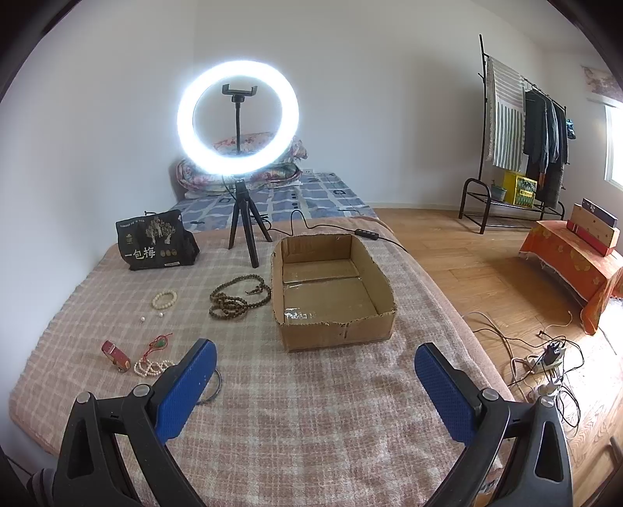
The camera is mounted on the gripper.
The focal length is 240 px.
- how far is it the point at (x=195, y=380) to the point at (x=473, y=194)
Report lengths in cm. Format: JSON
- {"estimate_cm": 208.1}
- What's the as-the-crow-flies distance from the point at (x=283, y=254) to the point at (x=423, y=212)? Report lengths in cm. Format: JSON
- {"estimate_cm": 172.7}
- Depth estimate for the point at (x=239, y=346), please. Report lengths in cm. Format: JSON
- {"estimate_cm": 34.3}
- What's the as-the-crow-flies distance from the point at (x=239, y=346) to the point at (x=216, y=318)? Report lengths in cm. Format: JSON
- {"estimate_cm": 8.4}
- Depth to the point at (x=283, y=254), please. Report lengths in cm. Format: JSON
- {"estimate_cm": 52.3}
